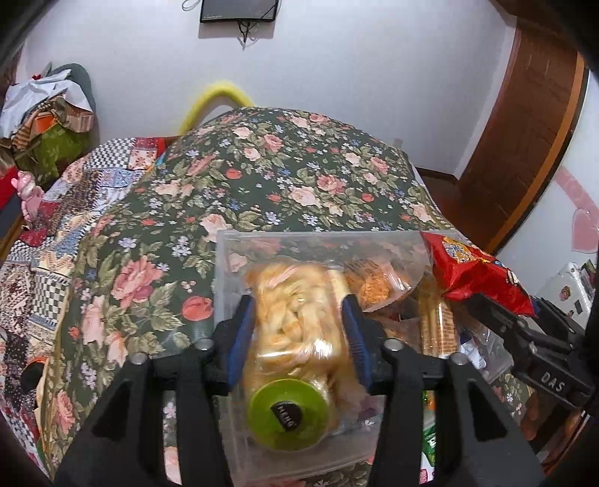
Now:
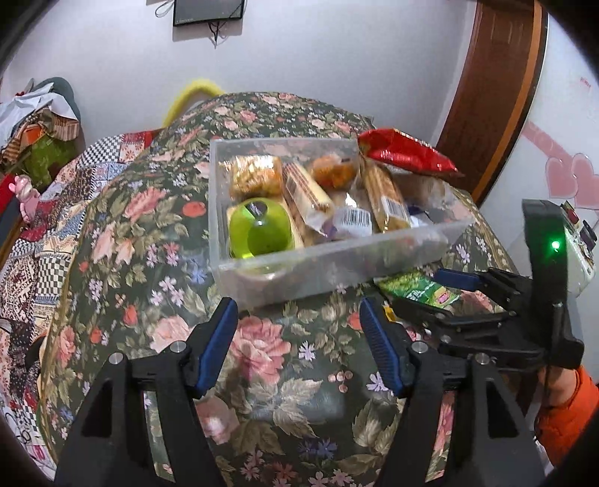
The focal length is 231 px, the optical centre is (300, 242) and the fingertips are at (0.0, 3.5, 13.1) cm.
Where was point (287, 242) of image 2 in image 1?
[319, 435]
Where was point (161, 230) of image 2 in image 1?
[156, 336]
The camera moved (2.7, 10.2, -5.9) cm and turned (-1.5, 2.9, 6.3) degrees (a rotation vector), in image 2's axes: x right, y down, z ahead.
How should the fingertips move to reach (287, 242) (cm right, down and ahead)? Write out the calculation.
Same point in image 1: (319, 435)
Lens distortion: too large to triangulate
Depth by eye ~ 16.1 cm
Right of the camera = (x - centre x) * depth / focal length = (287 - 300) * 16.1 / 231 = -0.9 cm
Down from the camera = (y - centre y) * depth / focal length = (242 - 242) * 16.1 / 231 = 0.0 cm
Offset = (right, down, depth) - fingertips = (-0.9, 0.0, 16.1) - (0.0, 3.5, 13.1) = (-0.9, -3.5, 3.0) cm
Between the fingers? no
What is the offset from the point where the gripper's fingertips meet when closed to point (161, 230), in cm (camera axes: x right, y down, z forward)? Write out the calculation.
Same point in image 1: (156, 336)
Lens distortion: too large to triangulate
Depth by eye ~ 21.2 cm
Right of the camera ~ -14.7 cm
Down from the camera ~ -1.2 cm
Offset = (right, down, depth) - fingertips = (-14.7, -1.2, 21.2) - (0.0, 3.5, 13.1) = (-14.7, -4.7, 8.1) cm
Between the fingers? no
